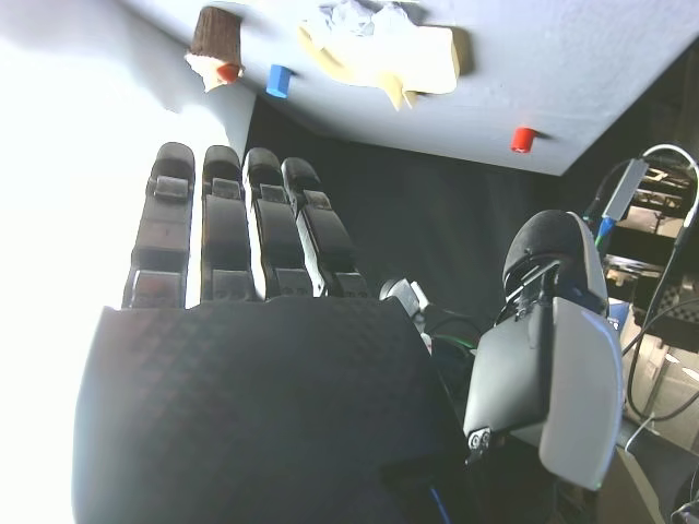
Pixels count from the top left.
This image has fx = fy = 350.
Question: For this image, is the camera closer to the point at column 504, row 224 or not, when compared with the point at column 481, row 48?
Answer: nope

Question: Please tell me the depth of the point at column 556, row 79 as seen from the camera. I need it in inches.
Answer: 14.9 in

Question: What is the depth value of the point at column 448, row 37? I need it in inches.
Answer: 13.6 in

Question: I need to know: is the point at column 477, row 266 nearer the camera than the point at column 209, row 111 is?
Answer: nope

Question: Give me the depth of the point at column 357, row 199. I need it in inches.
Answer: 34.5 in

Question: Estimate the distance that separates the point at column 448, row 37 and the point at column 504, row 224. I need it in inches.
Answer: 23.8 in

